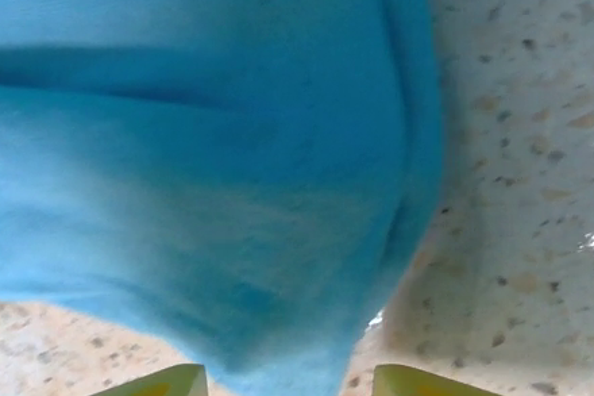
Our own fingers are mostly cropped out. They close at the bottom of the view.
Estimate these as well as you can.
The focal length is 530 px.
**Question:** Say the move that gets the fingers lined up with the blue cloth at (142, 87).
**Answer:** Left 0.023 m; up 0.050 m

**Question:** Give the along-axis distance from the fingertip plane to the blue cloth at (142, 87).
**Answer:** 0.014 m

